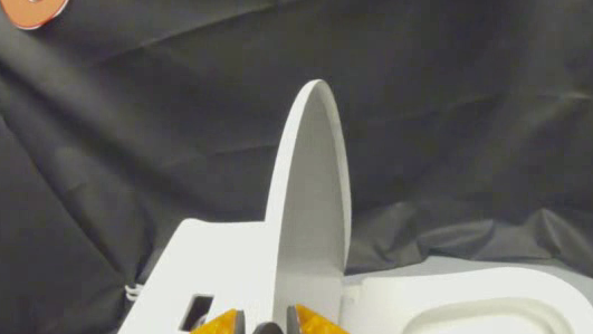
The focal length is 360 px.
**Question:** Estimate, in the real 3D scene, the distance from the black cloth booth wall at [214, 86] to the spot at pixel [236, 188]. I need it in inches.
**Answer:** 14.5 inches

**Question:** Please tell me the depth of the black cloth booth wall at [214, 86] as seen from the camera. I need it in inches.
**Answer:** 33.8 inches

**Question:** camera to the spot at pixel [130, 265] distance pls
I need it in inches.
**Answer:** 48.0 inches

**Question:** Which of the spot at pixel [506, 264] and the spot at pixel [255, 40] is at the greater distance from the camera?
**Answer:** the spot at pixel [506, 264]

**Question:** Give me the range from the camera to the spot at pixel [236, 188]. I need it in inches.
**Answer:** 42.0 inches

